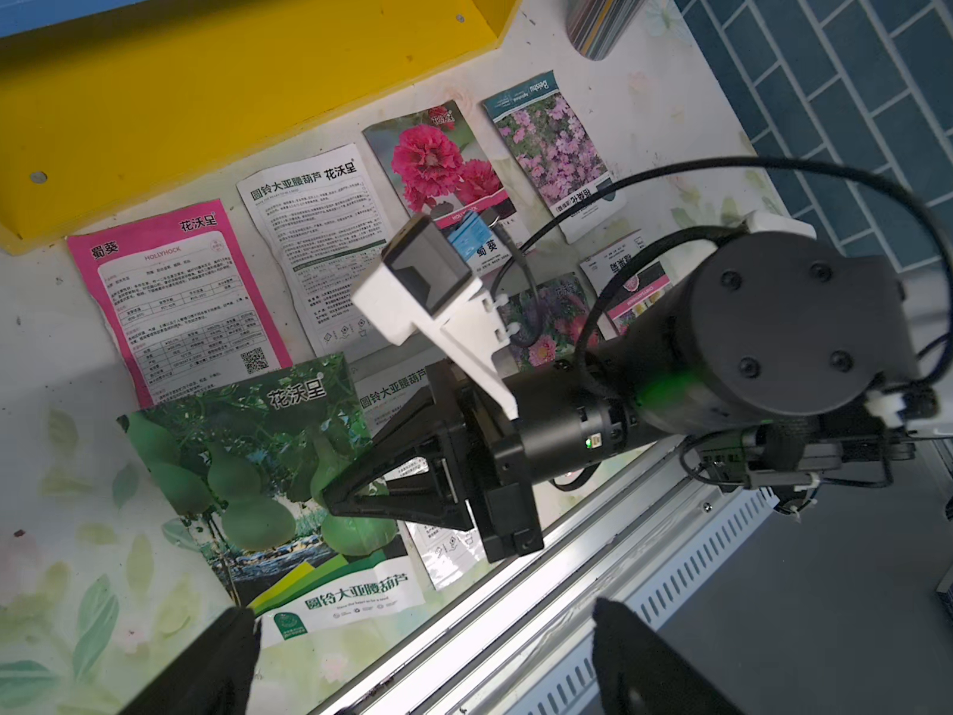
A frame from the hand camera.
Input: Could you tell me the side and height adjustment to line the gripper up with the white bag @ 321,242 in mm? Answer in JSON. Use signs: + is left and up.
Output: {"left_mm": 88, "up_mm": 32}
Input: Work out how much the end effector should move sideways and vertically to point at the pink bag @ 180,297. [mm] Answer in JSON. Count left and up as positive.
Output: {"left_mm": 186, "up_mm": 4}
Input: Going 500mm along the direction the fingers point: short of the white bag @ 321,242 still? Answer in JSON.
Output: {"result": false}
Input: Is the green gourd bag @ 261,470 still farther away than 210mm along the line the tool tip is pointing? Answer in JSON.
Output: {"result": false}
Input: Is the green gourd bag @ 261,470 sitting left or right of the fingertips? Answer in JSON.
Output: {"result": "left"}
